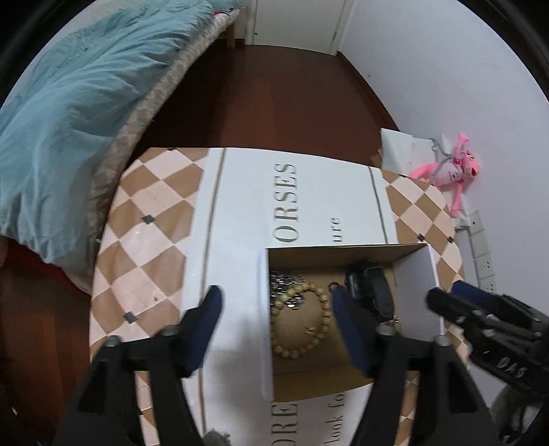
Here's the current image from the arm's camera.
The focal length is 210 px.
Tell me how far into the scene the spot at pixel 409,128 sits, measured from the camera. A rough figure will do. roughly 88 centimeters
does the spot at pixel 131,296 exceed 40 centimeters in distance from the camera no
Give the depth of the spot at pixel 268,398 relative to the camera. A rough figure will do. roughly 12 centimeters
